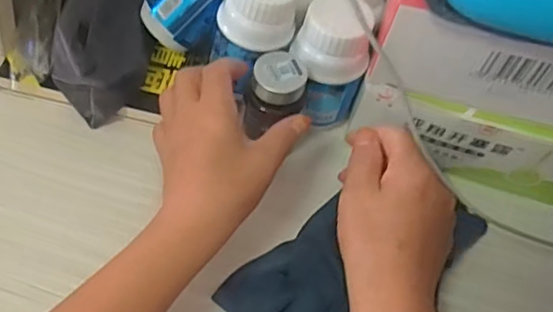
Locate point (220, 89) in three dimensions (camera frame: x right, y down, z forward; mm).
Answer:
(-39, -45, 386)

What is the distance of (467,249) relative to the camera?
1.532ft

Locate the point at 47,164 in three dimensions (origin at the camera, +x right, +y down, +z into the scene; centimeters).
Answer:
(-20.2, 0.7, 47.6)

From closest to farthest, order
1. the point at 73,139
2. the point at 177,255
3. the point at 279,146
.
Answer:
the point at 177,255 < the point at 279,146 < the point at 73,139

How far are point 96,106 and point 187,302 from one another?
17.9cm

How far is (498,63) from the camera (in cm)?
40.4

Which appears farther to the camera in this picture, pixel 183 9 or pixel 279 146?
pixel 183 9

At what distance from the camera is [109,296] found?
0.302 meters

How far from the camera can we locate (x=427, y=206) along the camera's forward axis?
362 mm

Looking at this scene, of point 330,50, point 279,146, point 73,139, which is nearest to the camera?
point 279,146

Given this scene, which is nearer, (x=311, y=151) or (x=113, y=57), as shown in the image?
(x=113, y=57)

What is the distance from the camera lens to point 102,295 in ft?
0.992

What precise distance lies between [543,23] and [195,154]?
8.63 inches

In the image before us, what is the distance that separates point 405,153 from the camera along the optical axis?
374 mm

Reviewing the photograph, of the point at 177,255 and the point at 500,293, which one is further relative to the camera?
the point at 500,293

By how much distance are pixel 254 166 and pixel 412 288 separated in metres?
0.117

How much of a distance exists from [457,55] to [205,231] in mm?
205

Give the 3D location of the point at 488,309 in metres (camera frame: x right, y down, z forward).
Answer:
(0.150, 0.112, 0.449)

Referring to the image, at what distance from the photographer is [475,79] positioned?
418 millimetres

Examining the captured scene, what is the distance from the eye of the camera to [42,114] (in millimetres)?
492

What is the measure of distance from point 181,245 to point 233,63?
13.9 cm

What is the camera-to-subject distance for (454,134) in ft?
1.495

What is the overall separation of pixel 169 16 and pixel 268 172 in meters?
0.181
